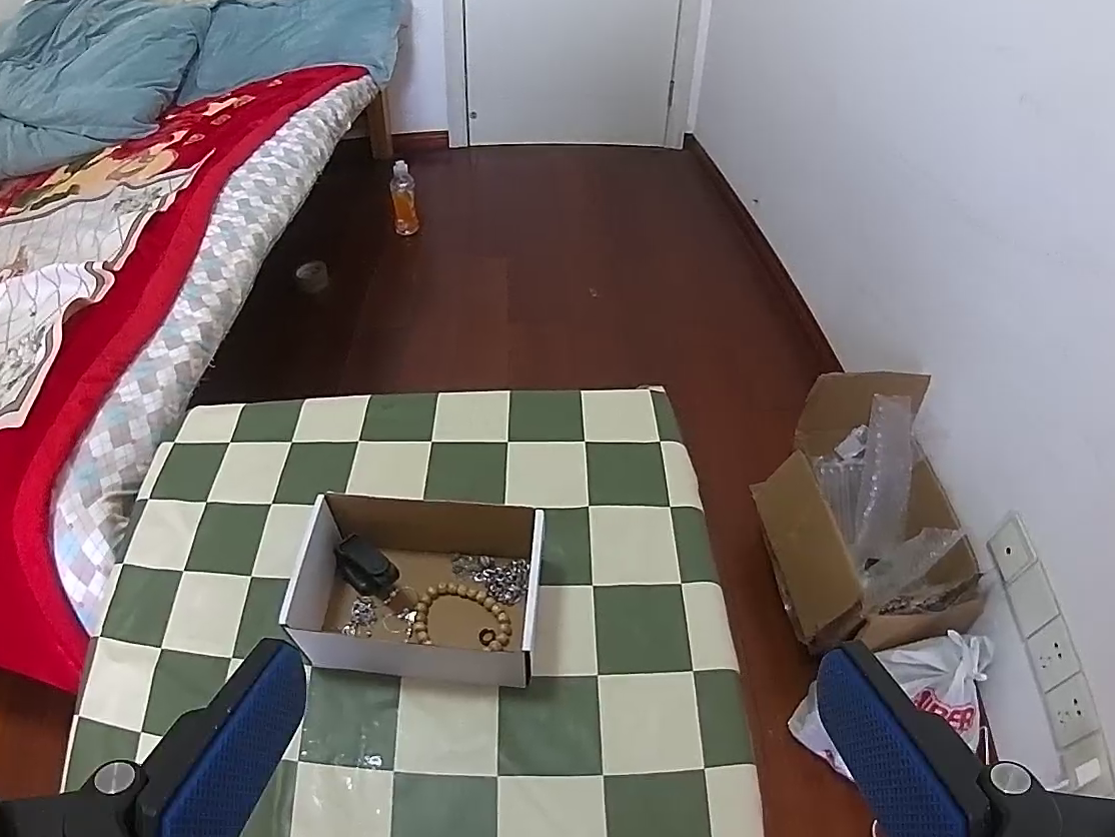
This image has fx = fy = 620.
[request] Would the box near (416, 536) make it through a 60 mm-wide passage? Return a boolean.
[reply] false
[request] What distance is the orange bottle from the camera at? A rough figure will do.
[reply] It's roughly 1714 mm from the lens.
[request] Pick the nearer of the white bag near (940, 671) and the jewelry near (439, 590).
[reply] Looks like the jewelry.
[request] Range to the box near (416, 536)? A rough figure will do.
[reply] Close to 509 mm.
